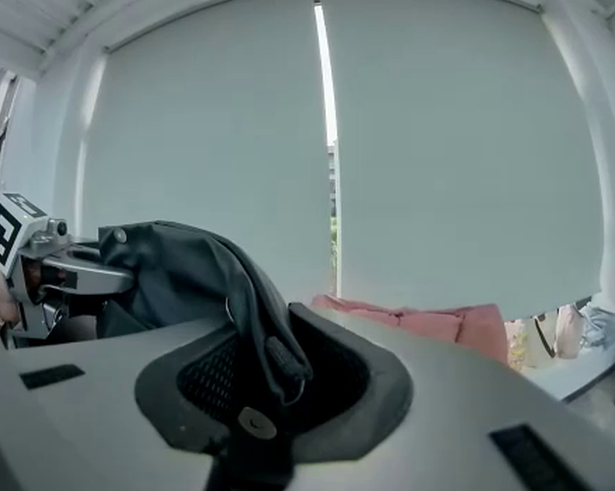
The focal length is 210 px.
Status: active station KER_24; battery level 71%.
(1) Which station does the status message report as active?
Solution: The active station is KER_24.
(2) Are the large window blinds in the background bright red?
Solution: No, they are not.
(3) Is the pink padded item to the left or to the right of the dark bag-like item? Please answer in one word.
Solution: Right
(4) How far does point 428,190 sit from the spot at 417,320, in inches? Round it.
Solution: 20
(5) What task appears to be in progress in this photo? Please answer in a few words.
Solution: Handling a dark bag-like item
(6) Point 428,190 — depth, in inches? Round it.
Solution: 33
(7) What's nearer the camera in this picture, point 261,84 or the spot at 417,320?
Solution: spot at 417,320
